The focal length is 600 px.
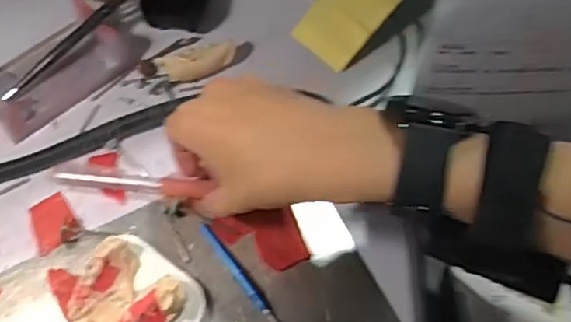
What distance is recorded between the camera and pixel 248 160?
1.012 feet

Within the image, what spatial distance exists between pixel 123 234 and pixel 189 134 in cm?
9.8

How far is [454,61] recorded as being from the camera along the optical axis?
0.34m

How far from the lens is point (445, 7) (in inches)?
12.12

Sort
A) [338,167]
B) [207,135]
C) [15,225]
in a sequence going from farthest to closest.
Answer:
[15,225] → [207,135] → [338,167]

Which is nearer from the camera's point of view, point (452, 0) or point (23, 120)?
point (452, 0)

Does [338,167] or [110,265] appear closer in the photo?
[338,167]

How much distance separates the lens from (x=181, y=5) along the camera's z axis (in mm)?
453

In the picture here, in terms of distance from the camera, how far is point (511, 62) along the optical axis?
33.8cm

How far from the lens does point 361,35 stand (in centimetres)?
44.3

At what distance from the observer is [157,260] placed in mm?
380

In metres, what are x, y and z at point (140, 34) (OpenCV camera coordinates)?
(-0.115, -0.100, 0.462)

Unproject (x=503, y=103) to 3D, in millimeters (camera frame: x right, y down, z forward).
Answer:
(130, -35, 362)

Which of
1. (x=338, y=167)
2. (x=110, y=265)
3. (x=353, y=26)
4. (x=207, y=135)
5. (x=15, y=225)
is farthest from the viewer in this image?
(x=353, y=26)

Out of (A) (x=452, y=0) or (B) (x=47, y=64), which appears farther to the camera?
(B) (x=47, y=64)

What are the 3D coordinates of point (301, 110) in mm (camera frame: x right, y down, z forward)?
(8, -26, 306)

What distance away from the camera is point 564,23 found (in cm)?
31.6

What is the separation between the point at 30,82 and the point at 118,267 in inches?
6.24

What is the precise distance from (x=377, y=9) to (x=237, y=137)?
0.619ft

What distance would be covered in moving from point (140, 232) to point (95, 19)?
6.31 inches

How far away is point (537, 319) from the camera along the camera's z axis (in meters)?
0.36

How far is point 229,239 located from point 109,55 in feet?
0.55

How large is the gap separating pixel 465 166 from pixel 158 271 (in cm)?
20.3
